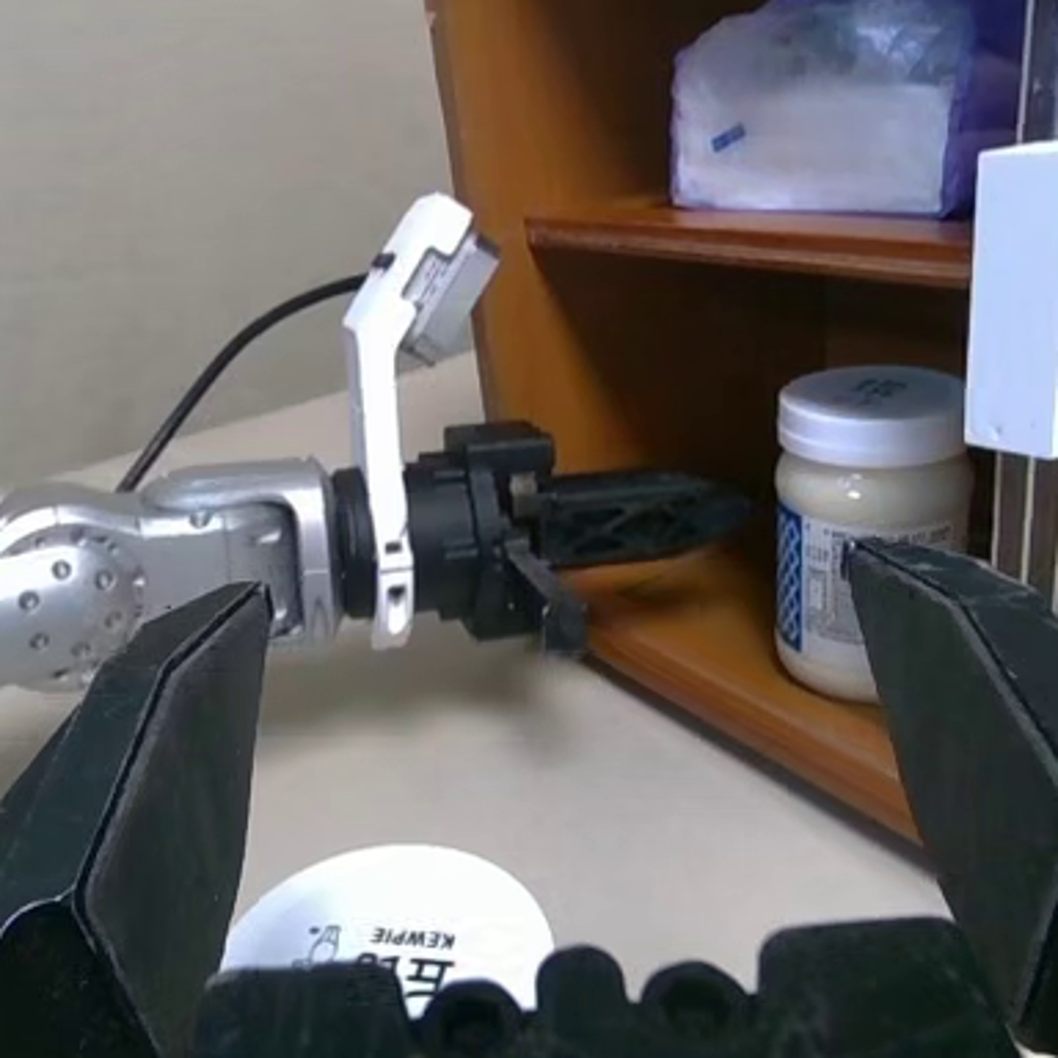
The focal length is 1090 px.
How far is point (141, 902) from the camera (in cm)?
7.4
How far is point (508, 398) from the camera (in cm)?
38.5
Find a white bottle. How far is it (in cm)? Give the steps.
Position in the image: (872, 467)
Endpoints: (780, 532), (964, 535)
Span in the image = √((964 - 780)² + (535 - 532)²) = 184 px
Physical span ≈ 4.9 cm
Distance from the camera = focal length × physical span / span in the image = 1090 × 4.9 / 184 = 29.0 cm
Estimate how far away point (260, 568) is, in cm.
29.3
